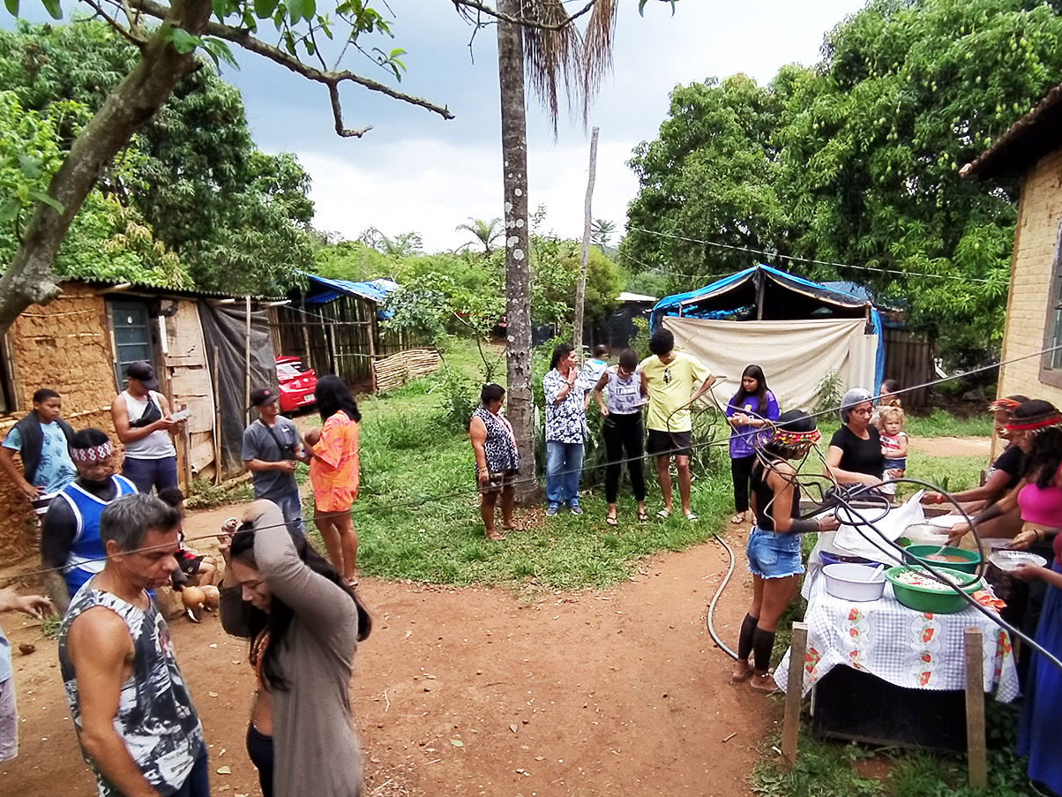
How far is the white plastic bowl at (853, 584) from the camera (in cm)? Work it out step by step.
Edge pixels: (825, 582), (885, 582)
Real size ≈ 29.1 cm
Size in pixels = 885 − 825 = 60 px
Focal length ≈ 650 px
Distance from the camera = focal length × real size ÷ size in pixels = 650 × 29.1 ÷ 60 = 315.2 cm
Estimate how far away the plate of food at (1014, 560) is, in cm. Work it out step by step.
Edge pixels: (988, 557), (1047, 563)
Real size ≈ 29.3 cm
Size in pixels = √((1047 − 988)² + (563 − 557)²) = 59 px
Distance from the camera = focal length × real size ÷ size in pixels = 650 × 29.3 ÷ 59 = 322.8 cm
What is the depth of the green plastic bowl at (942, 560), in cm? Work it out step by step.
Edge pixels: (904, 549), (980, 562)
Real size ≈ 39.3 cm
Size in pixels = √((980 − 904)² + (562 − 549)²) = 77 px
Distance from the camera = focal length × real size ÷ size in pixels = 650 × 39.3 ÷ 77 = 331.8 cm
